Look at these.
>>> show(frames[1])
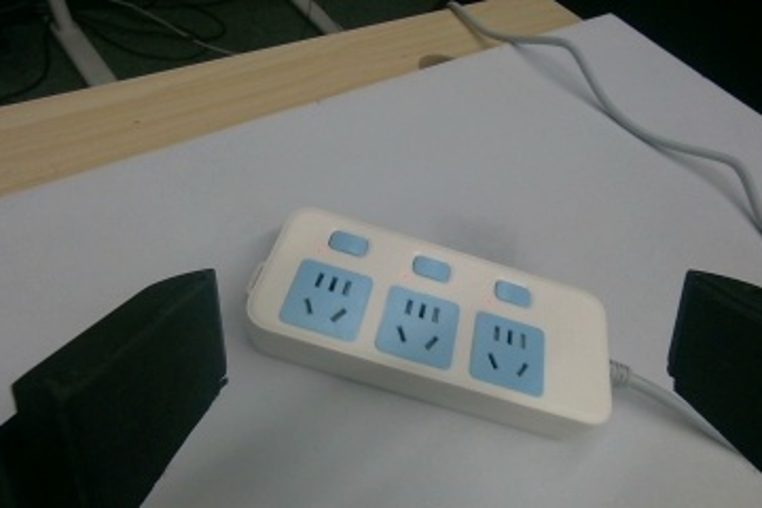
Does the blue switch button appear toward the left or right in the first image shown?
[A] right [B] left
A
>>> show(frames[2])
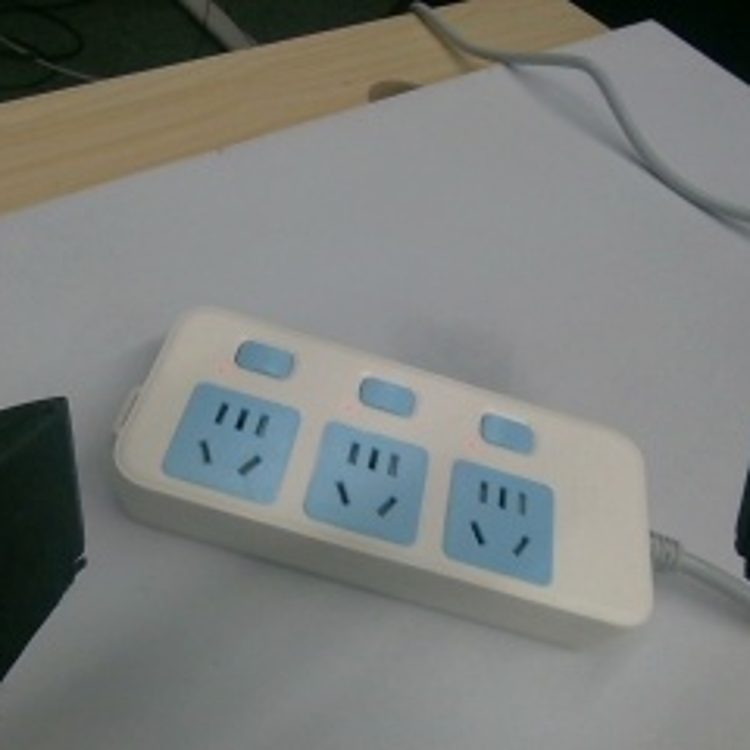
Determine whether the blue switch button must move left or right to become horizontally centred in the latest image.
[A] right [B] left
B
